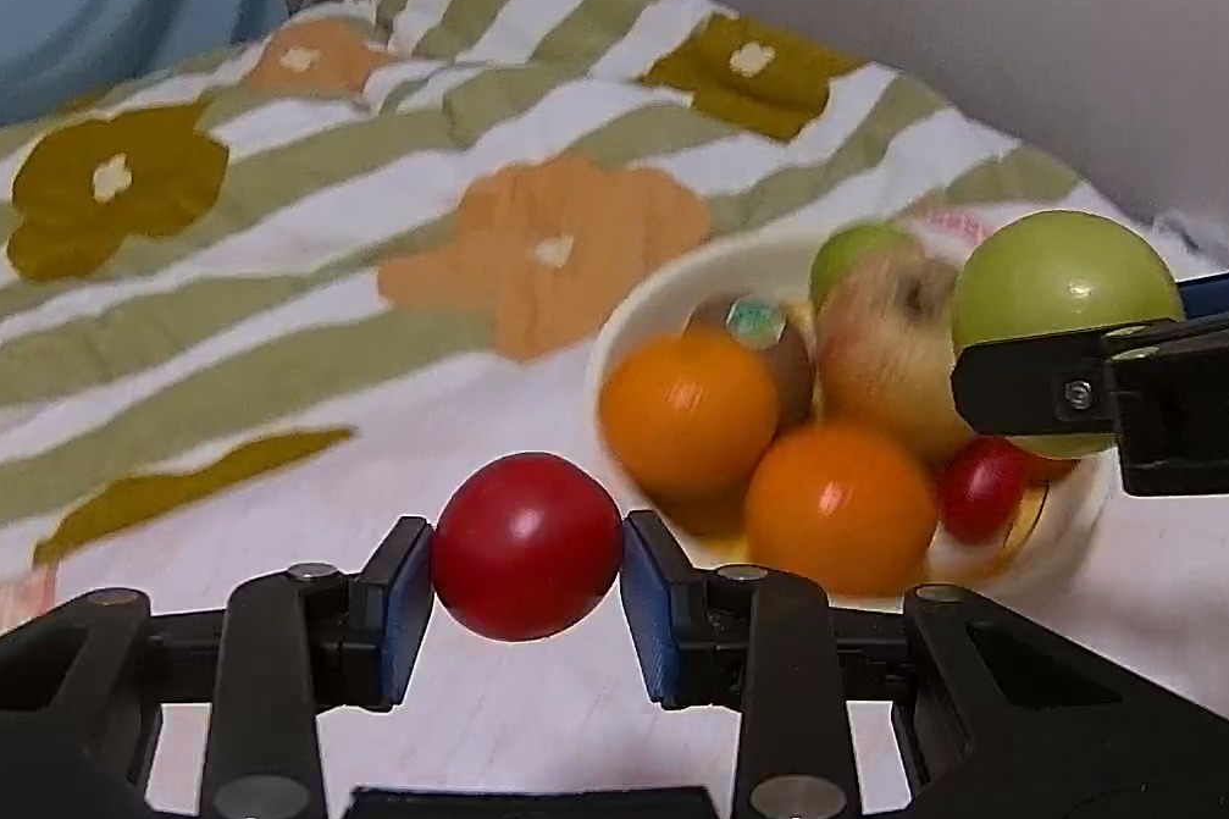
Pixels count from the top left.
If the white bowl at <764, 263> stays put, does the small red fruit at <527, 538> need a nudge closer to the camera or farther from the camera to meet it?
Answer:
farther
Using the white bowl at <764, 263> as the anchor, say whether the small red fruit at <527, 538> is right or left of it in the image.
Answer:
left
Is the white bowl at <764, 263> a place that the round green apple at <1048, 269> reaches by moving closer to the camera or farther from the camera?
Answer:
farther
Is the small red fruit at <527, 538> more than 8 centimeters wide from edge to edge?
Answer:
no
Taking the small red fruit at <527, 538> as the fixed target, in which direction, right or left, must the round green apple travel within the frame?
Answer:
left
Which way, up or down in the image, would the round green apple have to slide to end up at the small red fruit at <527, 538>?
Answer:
down
